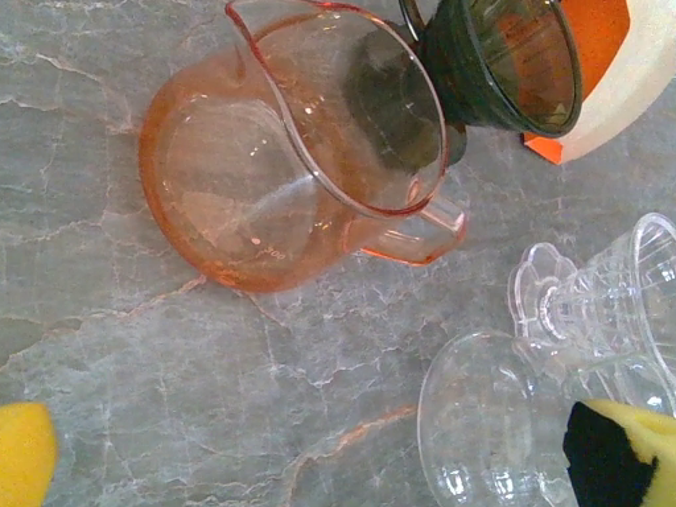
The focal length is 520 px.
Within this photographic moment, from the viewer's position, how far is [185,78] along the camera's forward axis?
0.679 feet

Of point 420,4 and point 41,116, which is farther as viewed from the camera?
point 420,4

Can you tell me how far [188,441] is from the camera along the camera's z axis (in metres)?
0.198

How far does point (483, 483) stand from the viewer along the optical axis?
0.303 metres

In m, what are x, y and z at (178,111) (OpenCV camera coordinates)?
(-0.065, -0.058, 0.205)

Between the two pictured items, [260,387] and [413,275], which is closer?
[260,387]

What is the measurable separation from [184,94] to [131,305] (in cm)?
8.7

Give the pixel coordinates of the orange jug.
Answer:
[281, 156]

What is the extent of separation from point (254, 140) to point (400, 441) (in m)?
0.169

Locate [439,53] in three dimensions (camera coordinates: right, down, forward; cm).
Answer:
(4.9, -9.7, 25.1)

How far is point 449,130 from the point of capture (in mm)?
321

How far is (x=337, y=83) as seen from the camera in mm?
218

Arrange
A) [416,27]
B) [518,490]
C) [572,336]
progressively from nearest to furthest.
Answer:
[416,27]
[518,490]
[572,336]

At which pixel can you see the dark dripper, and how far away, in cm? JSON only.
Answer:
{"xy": [506, 37], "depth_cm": 29.7}

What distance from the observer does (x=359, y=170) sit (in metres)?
0.237

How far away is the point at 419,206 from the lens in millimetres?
174

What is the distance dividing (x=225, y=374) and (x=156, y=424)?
3.4 cm

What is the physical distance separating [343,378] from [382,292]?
5.2 cm

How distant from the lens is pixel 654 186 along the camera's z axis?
0.571m
